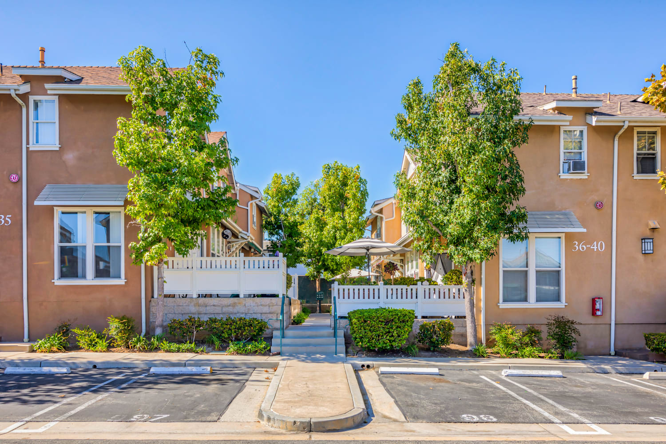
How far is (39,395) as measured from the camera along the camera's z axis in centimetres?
821

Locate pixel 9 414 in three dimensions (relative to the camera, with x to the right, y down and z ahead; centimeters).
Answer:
(-484, 289, 705)

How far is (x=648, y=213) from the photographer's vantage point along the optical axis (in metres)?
13.7

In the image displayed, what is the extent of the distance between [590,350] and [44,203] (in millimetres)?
15515

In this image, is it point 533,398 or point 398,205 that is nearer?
point 533,398

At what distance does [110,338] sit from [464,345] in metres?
9.61

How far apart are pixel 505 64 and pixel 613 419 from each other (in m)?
8.66

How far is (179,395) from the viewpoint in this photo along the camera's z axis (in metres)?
8.30

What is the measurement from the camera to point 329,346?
12.2 metres

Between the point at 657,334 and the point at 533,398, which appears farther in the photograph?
the point at 657,334

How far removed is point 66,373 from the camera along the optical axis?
32.7 ft

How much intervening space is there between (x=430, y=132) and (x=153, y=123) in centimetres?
725

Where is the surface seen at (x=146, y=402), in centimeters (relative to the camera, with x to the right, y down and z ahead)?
(-311, 300, 785)

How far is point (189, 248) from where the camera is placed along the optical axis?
476 inches

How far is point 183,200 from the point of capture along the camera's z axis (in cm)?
1151

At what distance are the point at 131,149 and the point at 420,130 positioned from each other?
741 centimetres

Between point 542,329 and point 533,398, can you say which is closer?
point 533,398

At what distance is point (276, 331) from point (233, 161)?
475 cm

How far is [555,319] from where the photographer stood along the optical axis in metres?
12.7

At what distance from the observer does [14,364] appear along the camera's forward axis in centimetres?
1053

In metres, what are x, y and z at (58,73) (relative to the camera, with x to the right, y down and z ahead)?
(-7.40, -4.02, 12.72)
